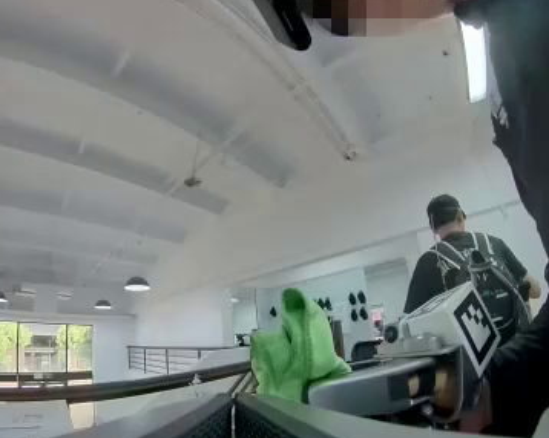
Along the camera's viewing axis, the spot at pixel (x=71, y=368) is 3.78 m out.
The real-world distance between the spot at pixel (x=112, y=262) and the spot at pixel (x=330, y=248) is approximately 4.75 m.
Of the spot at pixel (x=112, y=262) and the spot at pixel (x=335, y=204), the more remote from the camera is the spot at pixel (x=112, y=262).
